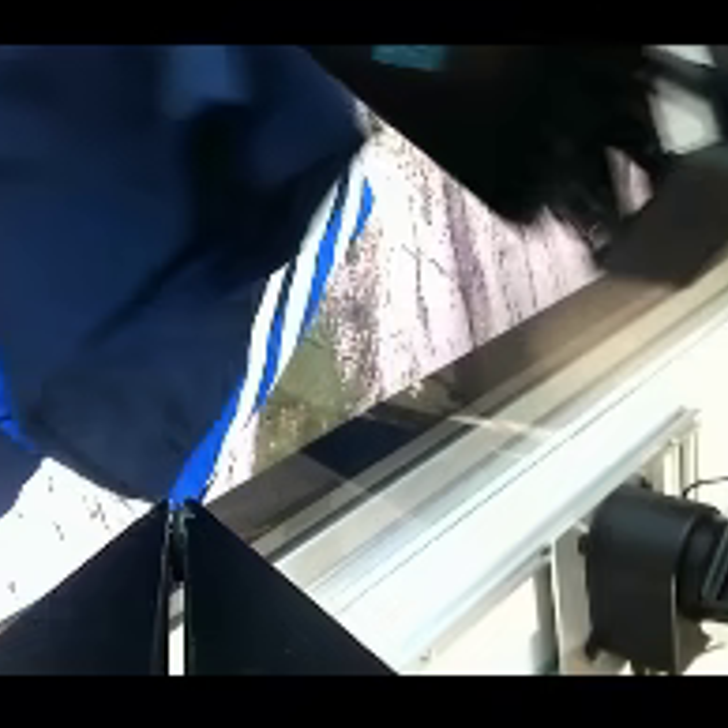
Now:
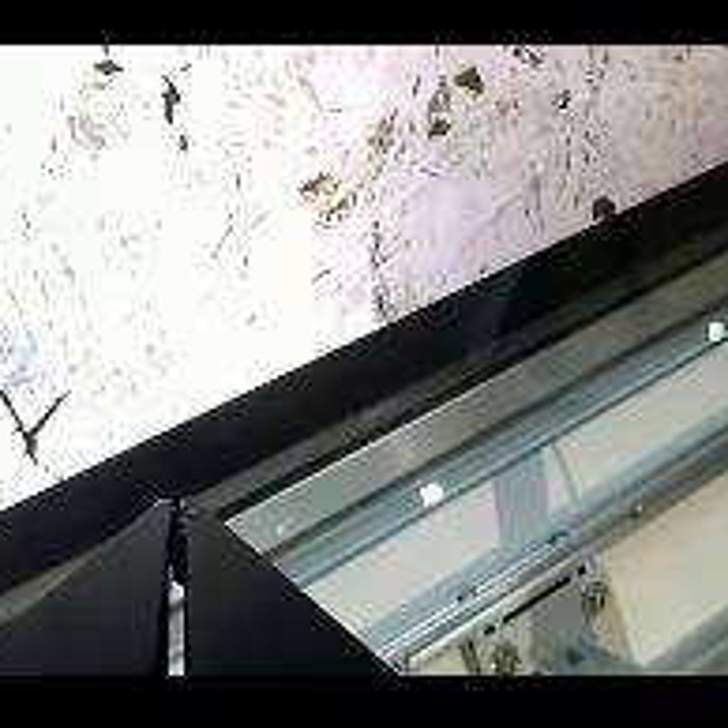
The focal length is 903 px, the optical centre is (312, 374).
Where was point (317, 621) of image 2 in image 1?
on the gripper
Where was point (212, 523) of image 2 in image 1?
on the gripper
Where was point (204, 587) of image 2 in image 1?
on the gripper
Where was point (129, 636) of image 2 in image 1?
on the gripper
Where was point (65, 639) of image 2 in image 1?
on the gripper
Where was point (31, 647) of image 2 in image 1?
on the gripper
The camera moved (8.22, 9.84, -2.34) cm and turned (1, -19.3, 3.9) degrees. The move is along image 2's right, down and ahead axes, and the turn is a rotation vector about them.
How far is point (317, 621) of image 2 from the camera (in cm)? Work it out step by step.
In image 1: it moves with the camera, so can't triangulate
Depth ≈ 11.3 cm
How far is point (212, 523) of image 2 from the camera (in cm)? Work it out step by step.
In image 1: it moves with the camera, so can't triangulate
Depth ≈ 15.0 cm
